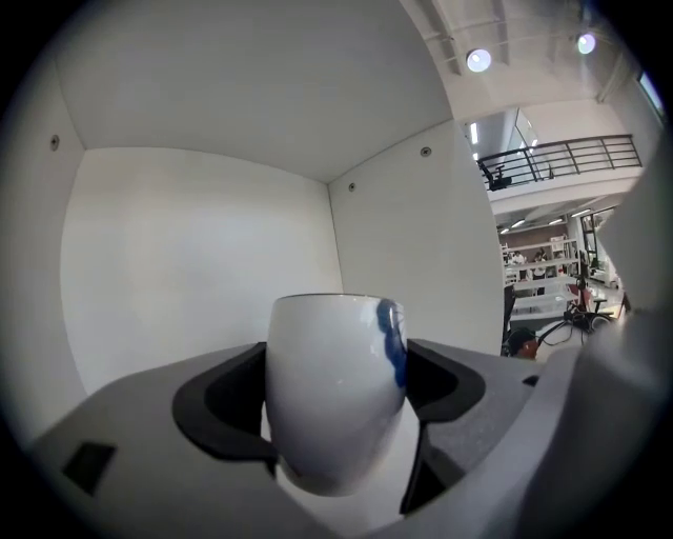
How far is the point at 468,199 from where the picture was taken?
15.0cm

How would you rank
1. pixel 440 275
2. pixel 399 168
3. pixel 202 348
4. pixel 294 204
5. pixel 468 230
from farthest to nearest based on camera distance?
pixel 294 204, pixel 399 168, pixel 440 275, pixel 468 230, pixel 202 348

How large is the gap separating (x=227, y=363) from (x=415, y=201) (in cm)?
24.6

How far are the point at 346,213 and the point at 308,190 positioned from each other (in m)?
0.079

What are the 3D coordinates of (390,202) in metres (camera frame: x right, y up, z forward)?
(0.081, 0.096, 0.220)

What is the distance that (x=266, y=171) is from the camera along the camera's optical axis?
0.675ft

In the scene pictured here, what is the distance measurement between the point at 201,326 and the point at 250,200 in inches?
6.42

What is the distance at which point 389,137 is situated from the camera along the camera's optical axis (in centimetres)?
18.4

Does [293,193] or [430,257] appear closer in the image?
[430,257]

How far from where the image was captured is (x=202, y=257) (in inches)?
5.57

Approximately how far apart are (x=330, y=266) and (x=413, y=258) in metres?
0.138

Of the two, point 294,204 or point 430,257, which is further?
point 294,204

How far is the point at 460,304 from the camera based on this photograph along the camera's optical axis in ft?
0.544

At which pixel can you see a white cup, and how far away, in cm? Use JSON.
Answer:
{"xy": [334, 392], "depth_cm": 5.1}

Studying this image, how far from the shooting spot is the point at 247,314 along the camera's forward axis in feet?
0.561

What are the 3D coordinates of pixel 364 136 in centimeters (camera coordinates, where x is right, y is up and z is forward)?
(3.9, 18.1, 18.2)

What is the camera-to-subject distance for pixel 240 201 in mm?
177

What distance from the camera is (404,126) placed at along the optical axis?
163mm
